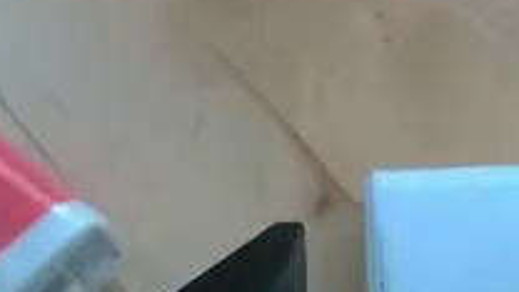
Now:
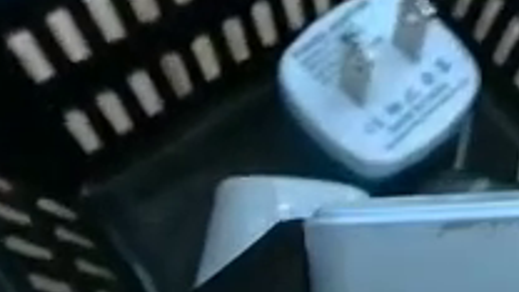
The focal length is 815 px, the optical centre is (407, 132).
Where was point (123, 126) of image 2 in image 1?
out of view
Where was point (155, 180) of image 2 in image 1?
out of view
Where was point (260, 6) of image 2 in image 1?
out of view
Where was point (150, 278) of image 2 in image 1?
out of view
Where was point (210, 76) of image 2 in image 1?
out of view
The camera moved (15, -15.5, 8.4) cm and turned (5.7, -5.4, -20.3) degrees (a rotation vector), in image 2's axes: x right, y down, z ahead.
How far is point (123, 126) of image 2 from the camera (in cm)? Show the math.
In image 1: out of view, so can't triangulate
Estimated depth ≈ 16.5 cm
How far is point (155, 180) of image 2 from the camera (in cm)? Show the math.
In image 1: out of view, so can't triangulate
Estimated depth ≈ 16.6 cm
